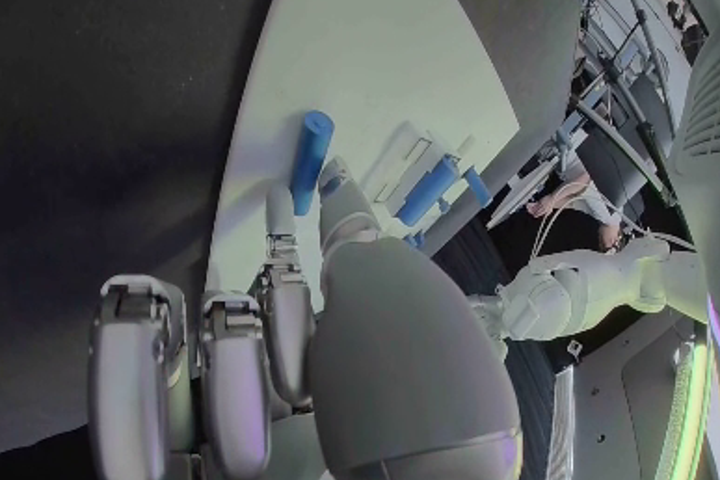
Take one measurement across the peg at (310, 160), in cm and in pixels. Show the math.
True size ≈ 4.9 cm
Edges: (298, 215), (321, 112)
Apparent size = sqrt((321 - 298)^2 + (215 - 112)^2) = 106 px
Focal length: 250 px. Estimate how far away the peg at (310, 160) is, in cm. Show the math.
Depth = focal length * true size / apparent size = 250 * 4.9 / 106 = 11.6 cm
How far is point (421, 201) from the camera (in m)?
0.201
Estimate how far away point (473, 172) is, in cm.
26.8
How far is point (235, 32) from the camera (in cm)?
6.8
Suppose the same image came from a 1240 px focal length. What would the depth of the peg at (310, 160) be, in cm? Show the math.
Depth = focal length * true size / apparent size = 1240 * 4.9 / 106 = 57.3 cm
